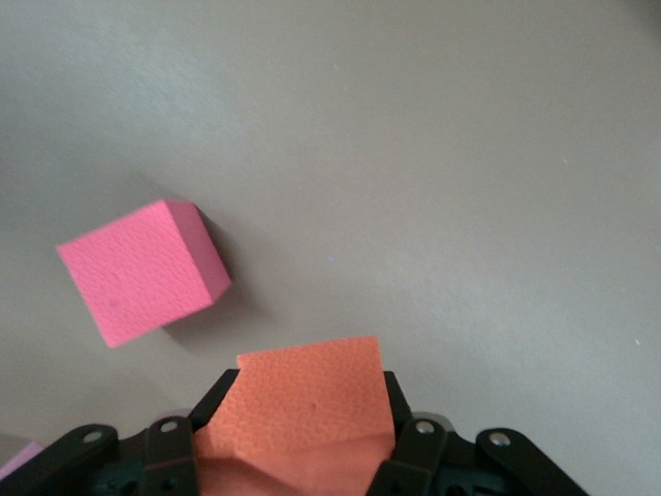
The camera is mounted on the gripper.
width across the pink block at <148, 269> ... 7.8 centimeters
nearer the camera, the orange block at <302, 421> or the pink block at <148, 269> ... the orange block
